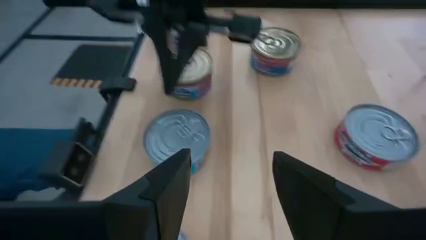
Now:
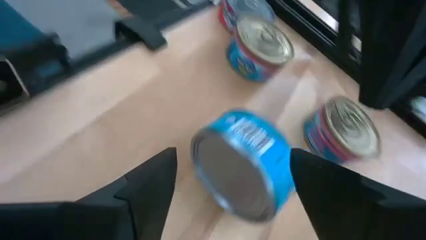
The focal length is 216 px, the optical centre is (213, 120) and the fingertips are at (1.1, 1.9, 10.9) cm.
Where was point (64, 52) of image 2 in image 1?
[91, 125]
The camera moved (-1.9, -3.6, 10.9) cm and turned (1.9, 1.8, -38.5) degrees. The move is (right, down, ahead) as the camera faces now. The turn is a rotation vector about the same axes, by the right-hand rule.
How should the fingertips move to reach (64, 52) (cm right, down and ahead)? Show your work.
Match in image 1: (91, 125)
Lens distortion: small
Without the rotation = (91, 125) rotated by (-1.9, -1.8, 38.5) degrees = (105, 52)
Shift in x = 105 - 64 = 41 px
Pixels from centre = 105 - 213 = -108 px
Depth = (focal length * move right - pixels from centre * move ahead) / shift = (216 * (-1.9) - (-108) * 10.9) / 41 = (-410.4 - (-1177.2)) / 41 = 766.8 / 41 = 18.7 cm
Right of the camera ~ -13.1 cm
Down from the camera ~ -6.1 cm
Offset = (right, down, depth) - fingertips = (-13.1, -6.1, 18.7) - (1.1, 1.9, 10.9) = (-14.2, -8.0, 7.8) cm
Would closing now pinch that exact spot? no
